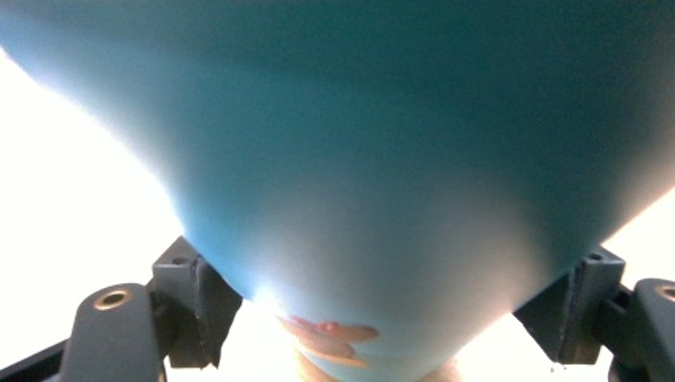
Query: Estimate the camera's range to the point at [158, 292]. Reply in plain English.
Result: From the viewpoint of this photo, the point at [158, 292] is 7.2 centimeters away.
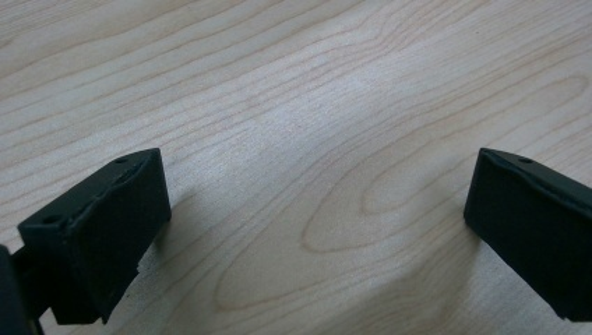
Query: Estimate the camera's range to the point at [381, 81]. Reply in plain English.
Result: From the viewpoint of this photo, the point at [381, 81] is 12.2 centimeters away.
